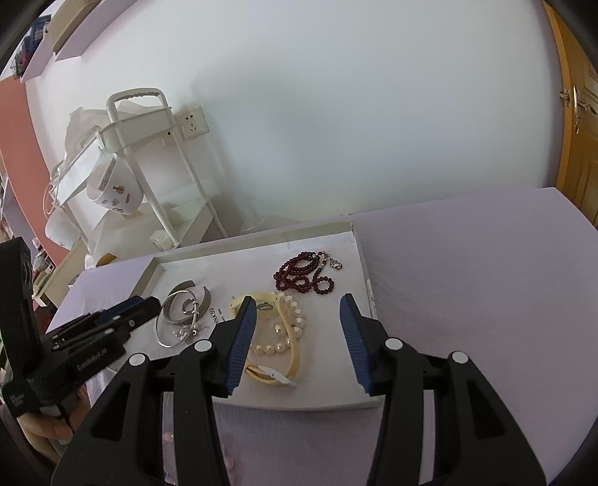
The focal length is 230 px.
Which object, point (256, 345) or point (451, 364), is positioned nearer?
point (451, 364)

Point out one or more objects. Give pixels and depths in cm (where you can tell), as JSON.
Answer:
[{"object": "dark red bead strand", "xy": [303, 271]}, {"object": "pearl bracelet", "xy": [288, 329]}, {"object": "lilac tabletop", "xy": [467, 280], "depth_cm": 17.6}]

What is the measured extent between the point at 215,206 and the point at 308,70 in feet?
1.65

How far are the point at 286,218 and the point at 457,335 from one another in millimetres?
631

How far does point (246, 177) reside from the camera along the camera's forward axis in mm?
648

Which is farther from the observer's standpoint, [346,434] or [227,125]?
[227,125]

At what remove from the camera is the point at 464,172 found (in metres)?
0.56

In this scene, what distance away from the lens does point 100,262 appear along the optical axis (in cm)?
43.3

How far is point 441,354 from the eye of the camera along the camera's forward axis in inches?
5.37

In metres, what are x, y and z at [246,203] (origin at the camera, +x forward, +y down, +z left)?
(0.705, -0.125, 0.165)

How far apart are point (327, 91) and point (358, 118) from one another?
0.11 m

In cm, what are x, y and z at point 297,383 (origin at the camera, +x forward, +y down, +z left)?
(15.3, 10.7, 0.1)

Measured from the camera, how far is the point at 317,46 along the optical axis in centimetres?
40.4

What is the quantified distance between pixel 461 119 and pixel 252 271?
0.68 m

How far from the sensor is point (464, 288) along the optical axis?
17.2 centimetres

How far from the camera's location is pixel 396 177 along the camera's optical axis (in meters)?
0.61

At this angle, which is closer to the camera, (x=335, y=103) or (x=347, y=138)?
(x=335, y=103)

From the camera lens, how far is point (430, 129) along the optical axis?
0.50m
